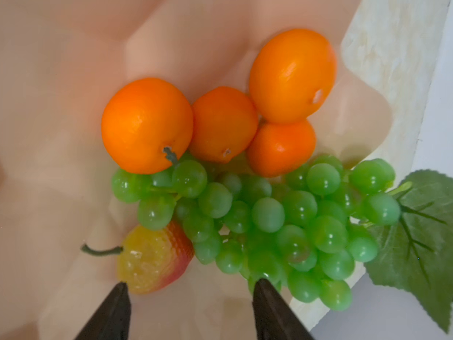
1. How big a vertical shift, in the end effector's frame, aims the gripper at the fruit bowl near <3, 135> in cm?
up: 5.6 cm
2. In this image, is the strawberry near <150, 264> less than 7.4 cm from the tips of the fingers? Answer yes or no.
yes
3. How far should the hand move laterally to line up with the fruit bowl near <3, 135> in cm?
left: 6.6 cm
